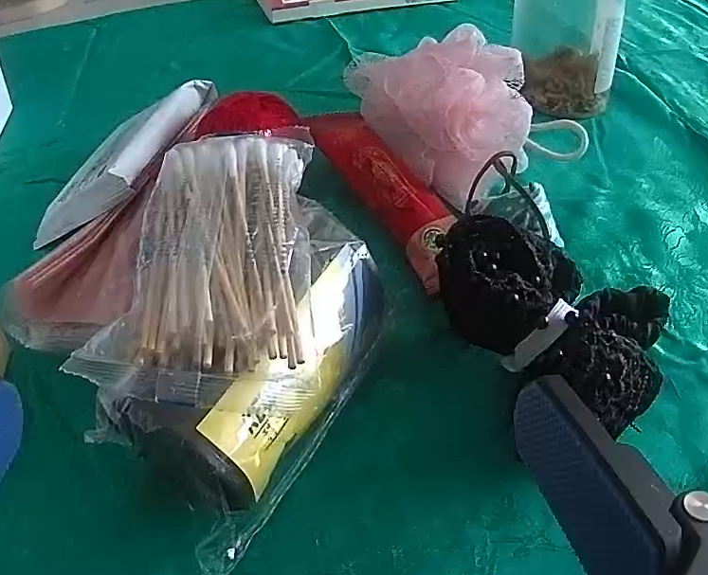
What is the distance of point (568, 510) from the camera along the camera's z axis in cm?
9.2

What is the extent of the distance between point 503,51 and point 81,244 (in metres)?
0.24

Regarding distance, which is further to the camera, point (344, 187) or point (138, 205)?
point (344, 187)

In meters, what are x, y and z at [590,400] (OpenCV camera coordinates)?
(0.084, 0.041, 0.193)

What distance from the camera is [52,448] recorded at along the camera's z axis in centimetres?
21.1

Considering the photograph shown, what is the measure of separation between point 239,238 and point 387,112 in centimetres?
14.3

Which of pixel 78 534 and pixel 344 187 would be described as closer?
pixel 78 534

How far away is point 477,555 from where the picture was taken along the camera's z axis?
0.615ft

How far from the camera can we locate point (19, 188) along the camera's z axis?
33.5 cm

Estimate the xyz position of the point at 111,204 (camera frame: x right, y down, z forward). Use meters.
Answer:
(-0.119, -0.040, 0.268)

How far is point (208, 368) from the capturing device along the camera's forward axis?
0.566ft

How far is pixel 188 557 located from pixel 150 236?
0.382ft

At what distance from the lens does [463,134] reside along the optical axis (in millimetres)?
281

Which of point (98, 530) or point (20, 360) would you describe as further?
point (20, 360)

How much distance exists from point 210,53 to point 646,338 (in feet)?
1.36

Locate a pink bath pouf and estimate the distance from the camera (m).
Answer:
(446, 110), 0.281 m

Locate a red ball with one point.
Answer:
[246,116]

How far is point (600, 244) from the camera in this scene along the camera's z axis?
0.30 metres

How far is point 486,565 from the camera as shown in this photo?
18.5 cm
